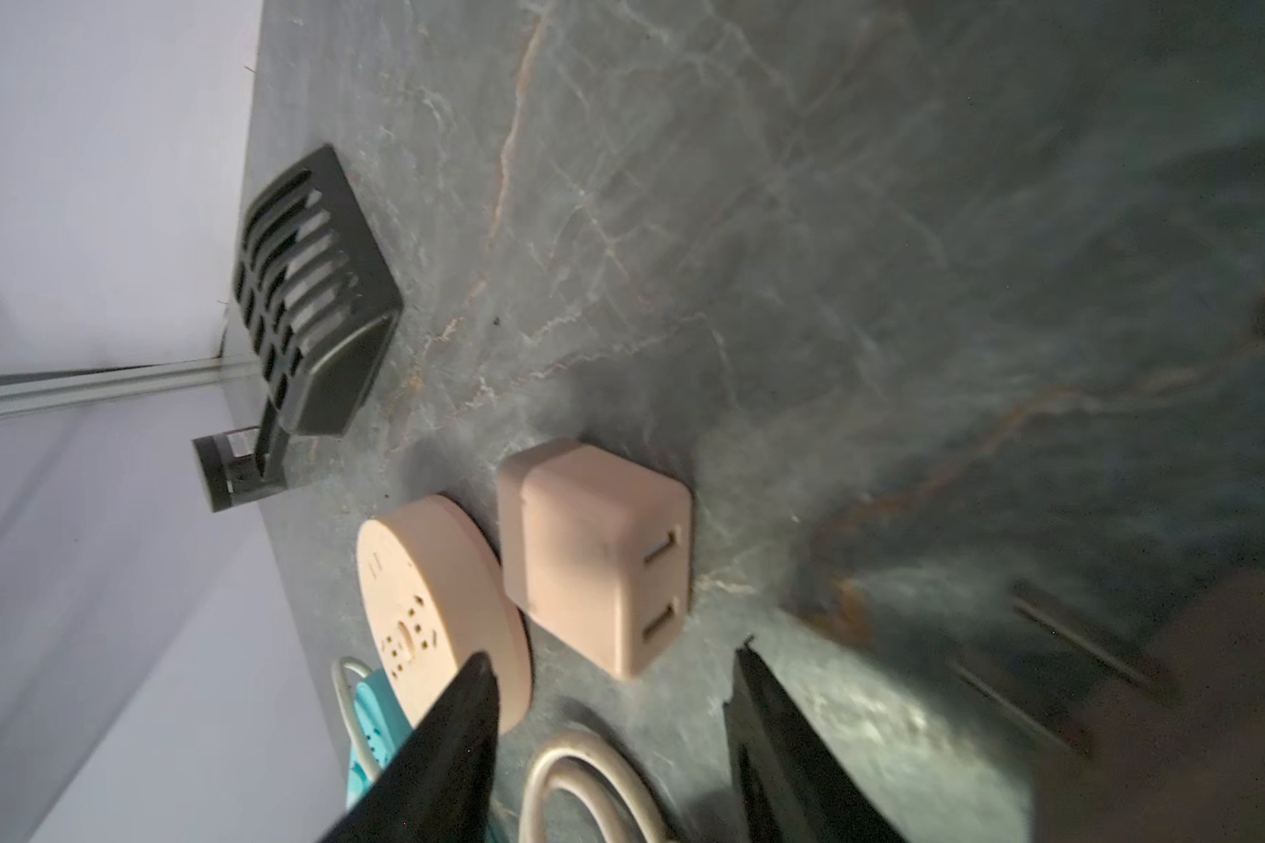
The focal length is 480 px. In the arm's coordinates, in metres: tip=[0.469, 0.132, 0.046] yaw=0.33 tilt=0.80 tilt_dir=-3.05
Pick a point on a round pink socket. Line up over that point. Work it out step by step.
Round pink socket: pixel (432, 602)
Going straight down, the gripper lands at: (648, 653)
Offset right in the picture ≈ -0.087 m
Offset up in the picture ≈ -0.028 m (measured in the arm's xy plane; from this camera angle, the point appears above the landing spot)
Picture right, in the arm's axes = (cos(yaw), sin(yaw)) = (cos(0.33), sin(0.33)) = (0.946, 0.324)
Picture up, in the arm's axes = (-sin(yaw), cos(yaw)) = (-0.324, 0.946)
Move = offset right · picture right + offset up · picture up = -0.087 · (0.946, 0.324) + (-0.028) · (-0.324, 0.946) = (-0.073, -0.055) m
Target = tip + move = (0.469, 0.132) + (-0.073, -0.055) = (0.396, 0.077) m
Length of the move = √((-0.073)² + (-0.055)²) = 0.091 m
Lined up to begin with (within 0.02 m)? 0.091 ≥ 0.02, so no
